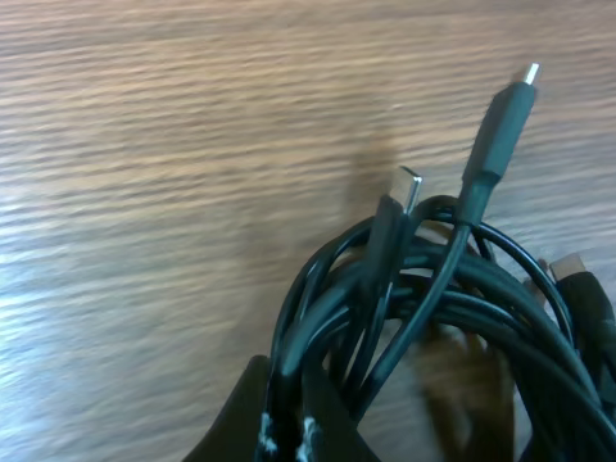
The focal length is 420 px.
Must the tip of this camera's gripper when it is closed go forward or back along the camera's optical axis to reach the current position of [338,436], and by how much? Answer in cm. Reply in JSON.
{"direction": "back", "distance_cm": 3.4}

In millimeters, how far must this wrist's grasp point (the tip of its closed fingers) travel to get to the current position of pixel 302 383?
17

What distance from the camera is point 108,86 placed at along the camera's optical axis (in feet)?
0.381

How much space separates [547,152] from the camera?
0.448ft

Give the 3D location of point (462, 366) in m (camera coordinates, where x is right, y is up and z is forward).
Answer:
(0.042, -0.037, 0.115)

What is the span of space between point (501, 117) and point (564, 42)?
87 mm

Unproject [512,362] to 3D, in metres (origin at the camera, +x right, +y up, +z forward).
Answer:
(0.049, -0.032, 0.102)

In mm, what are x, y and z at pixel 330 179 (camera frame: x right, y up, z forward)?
(6, 15, 121)

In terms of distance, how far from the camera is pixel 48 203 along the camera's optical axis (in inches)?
4.17

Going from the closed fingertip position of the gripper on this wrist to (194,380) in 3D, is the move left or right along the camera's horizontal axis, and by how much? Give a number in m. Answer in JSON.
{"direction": "left", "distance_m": 0.023}

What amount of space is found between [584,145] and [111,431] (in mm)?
163

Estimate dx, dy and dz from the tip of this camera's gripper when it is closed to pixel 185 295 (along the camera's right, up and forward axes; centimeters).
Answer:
(-2.6, 1.7, 1.2)

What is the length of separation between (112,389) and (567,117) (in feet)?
0.524

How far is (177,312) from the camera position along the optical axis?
0.346 ft

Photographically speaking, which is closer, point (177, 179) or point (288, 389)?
point (288, 389)

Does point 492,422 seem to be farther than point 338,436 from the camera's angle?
Yes

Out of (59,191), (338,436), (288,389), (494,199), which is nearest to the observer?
(338,436)

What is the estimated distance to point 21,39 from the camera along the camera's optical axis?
115 millimetres

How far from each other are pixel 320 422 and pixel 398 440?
0.054 m

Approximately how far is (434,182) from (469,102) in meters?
0.032

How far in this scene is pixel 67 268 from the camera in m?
0.103

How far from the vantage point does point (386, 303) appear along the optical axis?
0.302 ft

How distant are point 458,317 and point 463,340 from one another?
0.074ft

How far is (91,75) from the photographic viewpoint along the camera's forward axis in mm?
116

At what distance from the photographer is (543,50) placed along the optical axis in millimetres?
146

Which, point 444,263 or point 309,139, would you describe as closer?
point 444,263

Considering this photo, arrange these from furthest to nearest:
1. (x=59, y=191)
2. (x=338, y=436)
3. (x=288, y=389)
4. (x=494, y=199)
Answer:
(x=494, y=199) → (x=59, y=191) → (x=288, y=389) → (x=338, y=436)
